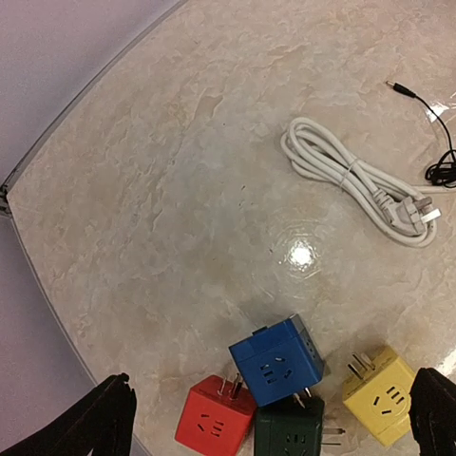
> In a straight line, how far is the plug at (218,412) from the fingertips, in inches? Use a full sentence.
The gap from the gripper tips to the plug at (218,412) is around 7.8 inches.
